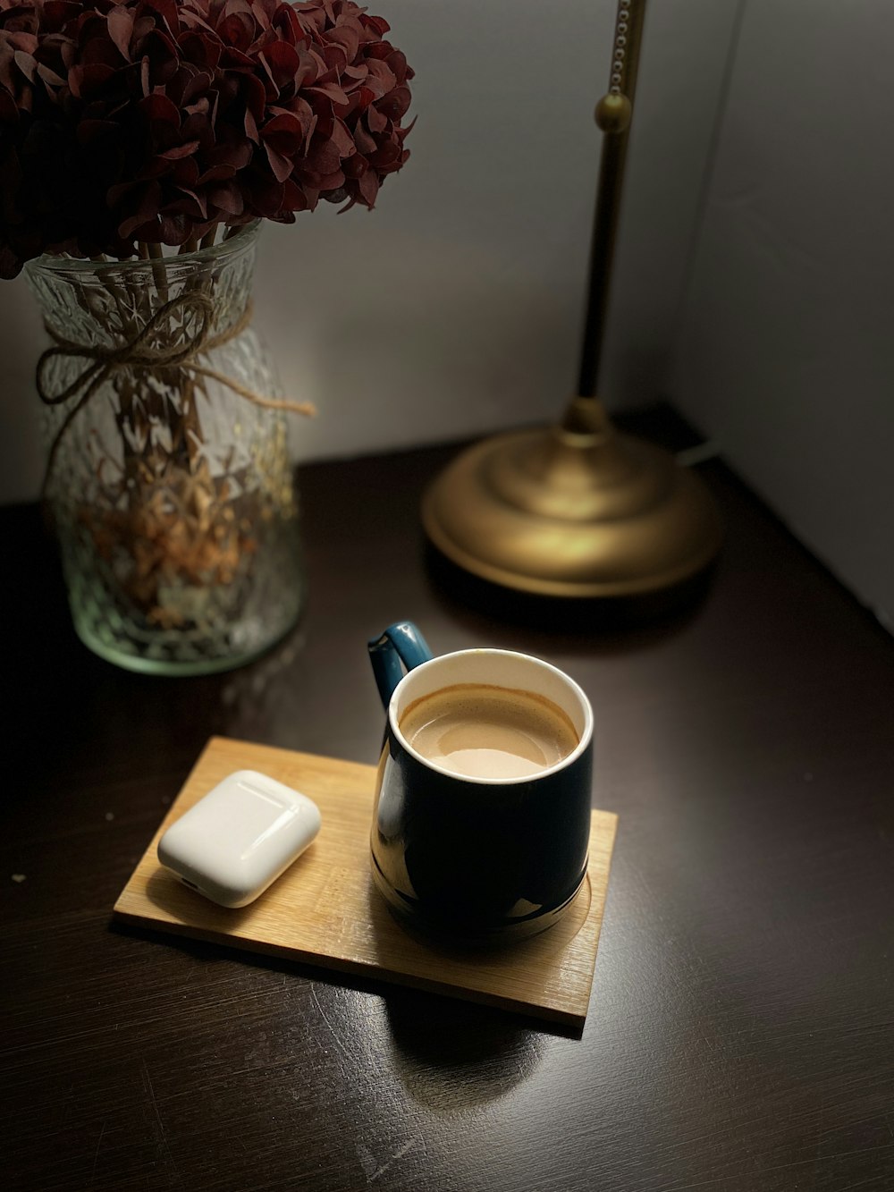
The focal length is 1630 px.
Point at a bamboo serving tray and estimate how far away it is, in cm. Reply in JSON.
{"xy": [358, 912], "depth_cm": 56.3}
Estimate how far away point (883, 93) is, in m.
0.647
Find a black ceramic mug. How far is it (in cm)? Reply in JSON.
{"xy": [477, 818], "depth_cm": 50.3}
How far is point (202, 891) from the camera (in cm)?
55.8
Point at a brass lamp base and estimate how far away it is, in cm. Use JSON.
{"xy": [572, 511], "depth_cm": 71.2}
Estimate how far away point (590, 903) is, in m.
0.570
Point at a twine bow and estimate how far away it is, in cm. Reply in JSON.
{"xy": [150, 360], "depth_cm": 59.2}
